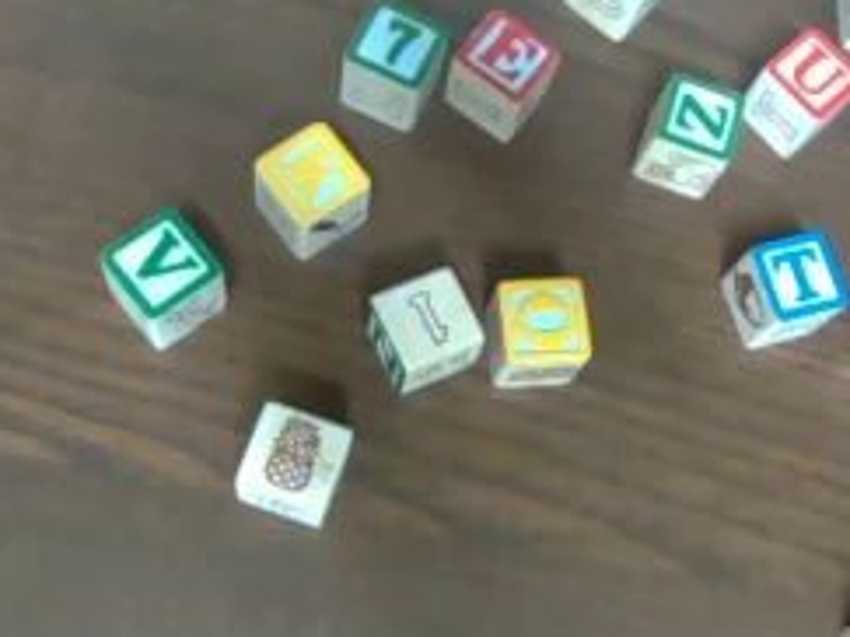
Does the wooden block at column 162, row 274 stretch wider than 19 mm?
Yep.

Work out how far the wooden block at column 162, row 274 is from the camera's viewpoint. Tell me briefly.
The distance between the lens and the wooden block at column 162, row 274 is 15 in.

